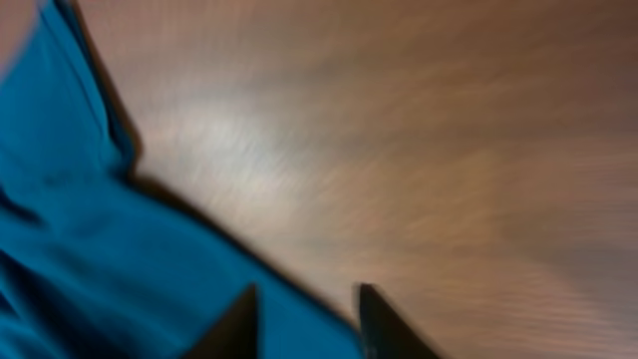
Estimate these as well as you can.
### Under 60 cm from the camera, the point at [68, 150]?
Yes.

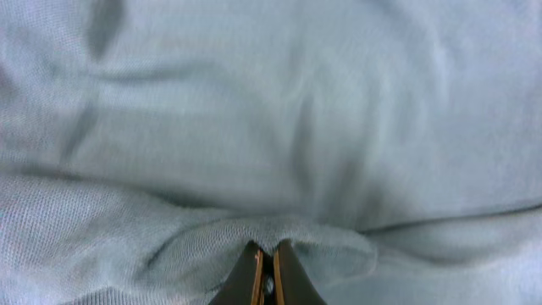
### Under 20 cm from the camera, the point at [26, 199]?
Yes.

